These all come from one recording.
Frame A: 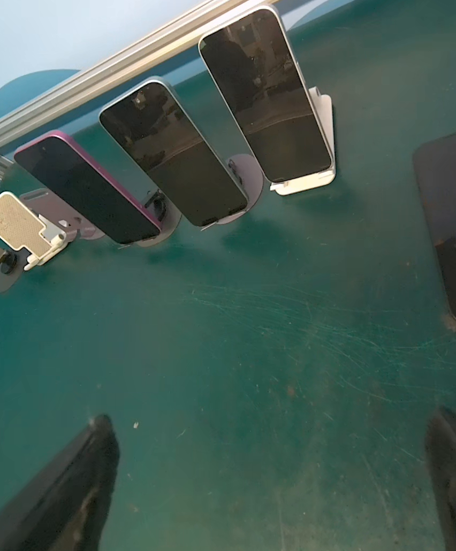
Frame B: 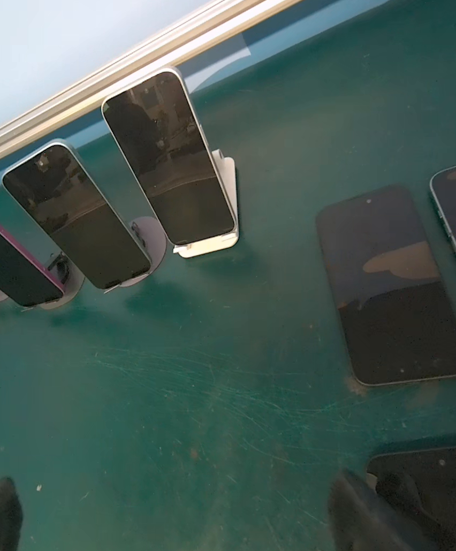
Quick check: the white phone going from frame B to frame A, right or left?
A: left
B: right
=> B
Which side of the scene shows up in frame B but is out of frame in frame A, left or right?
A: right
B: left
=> A
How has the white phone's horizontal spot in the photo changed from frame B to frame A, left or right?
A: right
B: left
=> A
